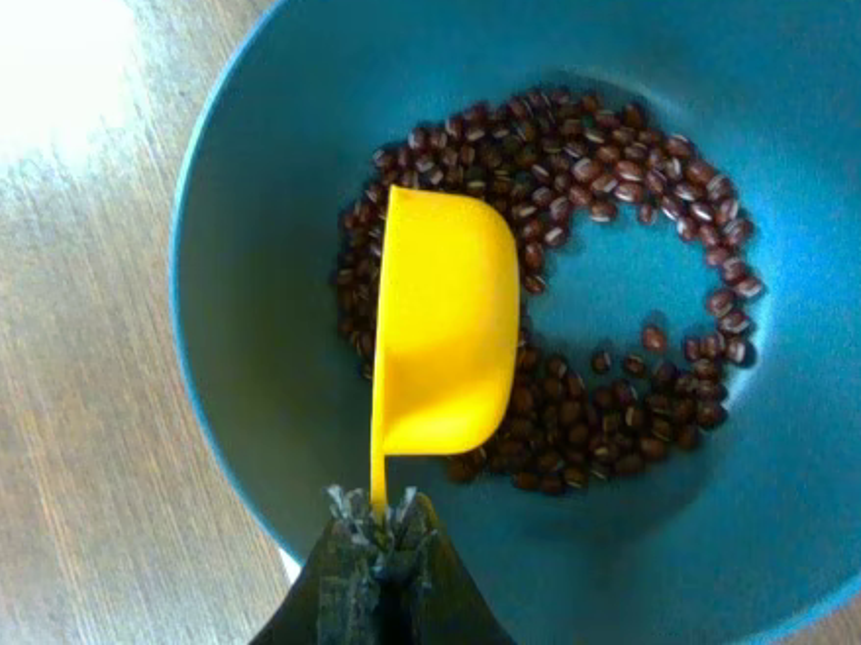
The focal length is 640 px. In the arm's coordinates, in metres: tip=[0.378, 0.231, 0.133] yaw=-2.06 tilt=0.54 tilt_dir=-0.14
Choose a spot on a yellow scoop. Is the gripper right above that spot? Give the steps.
Yellow scoop: at (446, 340)
Where the gripper would land: (474, 416)
Gap right in the picture ≈ 0.002 m
Gap up in the picture ≈ 0.027 m
Picture right, in the arm's axes = (cos(yaw), sin(yaw)) = (cos(-2.06), sin(-2.06)) = (-0.470, -0.883)
Picture up, in the arm's axes = (-sin(yaw), cos(yaw)) = (0.883, -0.470)
Move = gap right × picture right + gap up × picture up = 0.002 × (-0.470, -0.883) + 0.027 × (0.883, -0.470) = (0.023, -0.014) m
Goal = tip + move = (0.378, 0.231) + (0.023, -0.014) = (0.401, 0.217) m
Length of the move = √(0.023² + (-0.014)²) = 0.027 m
Lined up (within 0.02 m)? 0.027 ≥ 0.02, so no
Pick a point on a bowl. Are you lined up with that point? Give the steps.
Bowl: at (789, 55)
Where the gripper would land: (474, 416)
Gap right in the picture ≈ 0.083 m
Gap up in the picture ≈ 0.097 m
Picture right, in the arm's axes = (cos(yaw), sin(yaw)) = (cos(-2.06), sin(-2.06)) = (-0.470, -0.883)
Picture up, in the arm's axes = (-sin(yaw), cos(yaw)) = (0.883, -0.470)
Move = gap right × picture right + gap up × picture up = 0.083 × (-0.470, -0.883) + 0.097 × (0.883, -0.470) = (0.047, -0.119) m
Goal = tip + move = (0.378, 0.231) + (0.047, -0.119) = (0.425, 0.112) m
Length of the move = √(0.047² + (-0.119)²) = 0.128 m
Lined up (within 0.02 m)? 0.128 ≥ 0.02, so no
